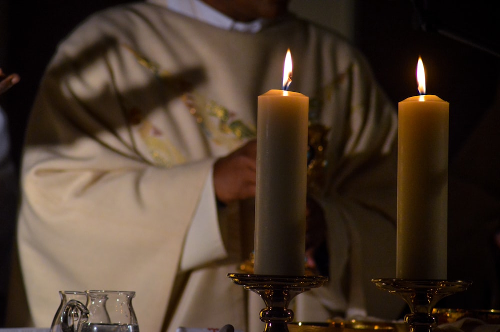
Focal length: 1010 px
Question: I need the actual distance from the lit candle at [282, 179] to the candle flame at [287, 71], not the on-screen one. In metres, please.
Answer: 0.16

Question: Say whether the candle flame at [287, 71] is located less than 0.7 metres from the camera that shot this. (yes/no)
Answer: No.

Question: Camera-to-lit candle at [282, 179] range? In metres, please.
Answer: 1.27

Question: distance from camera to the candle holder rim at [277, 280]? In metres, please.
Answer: 1.24

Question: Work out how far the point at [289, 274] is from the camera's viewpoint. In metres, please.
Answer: 1.26

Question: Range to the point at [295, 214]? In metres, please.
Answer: 1.27

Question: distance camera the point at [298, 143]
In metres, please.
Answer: 1.27

